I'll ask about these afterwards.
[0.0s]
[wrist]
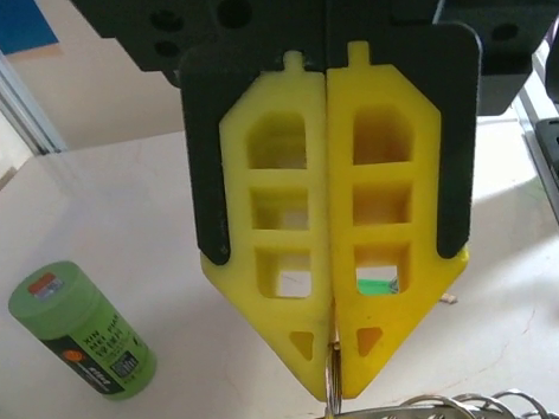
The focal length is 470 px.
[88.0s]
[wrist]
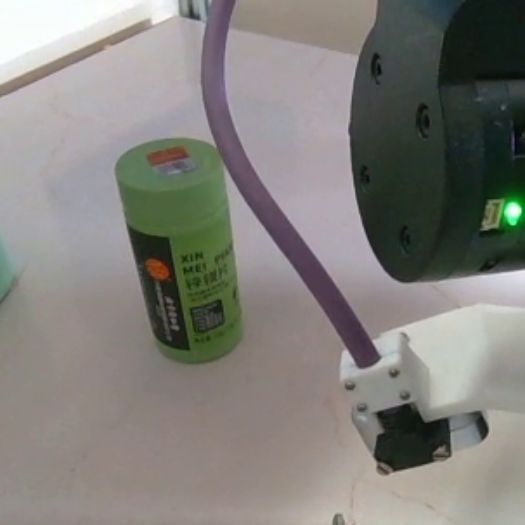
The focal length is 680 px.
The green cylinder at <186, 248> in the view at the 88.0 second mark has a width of 4.8 centimeters.
